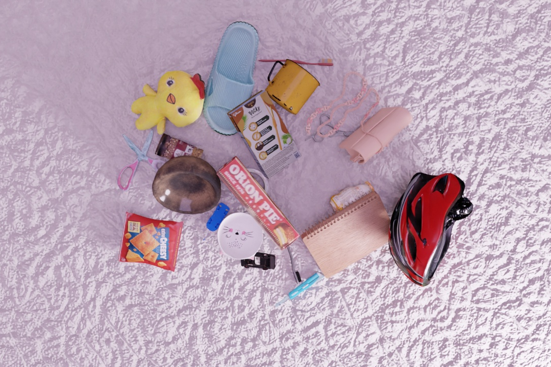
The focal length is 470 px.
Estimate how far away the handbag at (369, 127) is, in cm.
110.1
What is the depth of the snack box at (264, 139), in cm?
112.2
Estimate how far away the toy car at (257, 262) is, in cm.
118.0
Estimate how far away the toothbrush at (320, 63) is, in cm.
114.8
